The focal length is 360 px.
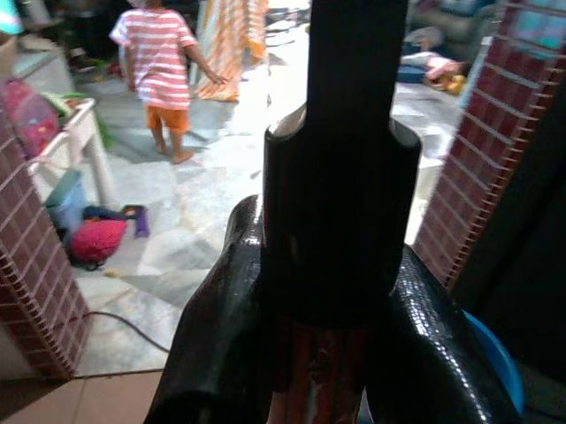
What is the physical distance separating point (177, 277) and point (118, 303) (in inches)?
6.87

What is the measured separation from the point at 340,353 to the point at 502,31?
791mm

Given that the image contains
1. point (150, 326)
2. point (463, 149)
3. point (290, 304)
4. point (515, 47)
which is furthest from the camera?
point (150, 326)

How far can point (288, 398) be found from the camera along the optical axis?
7.3 centimetres

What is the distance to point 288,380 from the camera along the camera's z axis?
0.228 feet

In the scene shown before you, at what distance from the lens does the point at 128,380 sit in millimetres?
844

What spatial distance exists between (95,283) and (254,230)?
1137 mm

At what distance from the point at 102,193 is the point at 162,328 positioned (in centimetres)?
55.0

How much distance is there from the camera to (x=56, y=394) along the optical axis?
2.667 feet

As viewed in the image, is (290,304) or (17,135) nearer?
(290,304)

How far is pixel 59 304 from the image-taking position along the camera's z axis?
2.584 feet

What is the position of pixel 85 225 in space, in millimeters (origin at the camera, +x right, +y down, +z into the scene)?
(-636, 49, 1147)

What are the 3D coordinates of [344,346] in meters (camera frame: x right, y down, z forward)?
(0.011, 0.024, 0.063)

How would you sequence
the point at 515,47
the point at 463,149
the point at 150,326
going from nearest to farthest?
the point at 515,47, the point at 463,149, the point at 150,326

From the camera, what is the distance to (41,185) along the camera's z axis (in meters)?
0.82

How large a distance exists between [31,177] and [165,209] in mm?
653

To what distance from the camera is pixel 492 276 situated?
0.84 m

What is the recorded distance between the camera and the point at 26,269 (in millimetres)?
664

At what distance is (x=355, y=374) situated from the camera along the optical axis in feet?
0.22

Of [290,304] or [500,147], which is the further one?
[500,147]

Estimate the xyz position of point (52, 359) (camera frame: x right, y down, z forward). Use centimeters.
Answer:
(-50.5, 32.7, 78.2)

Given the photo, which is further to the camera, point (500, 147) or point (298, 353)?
point (500, 147)

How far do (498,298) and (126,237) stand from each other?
111.6cm
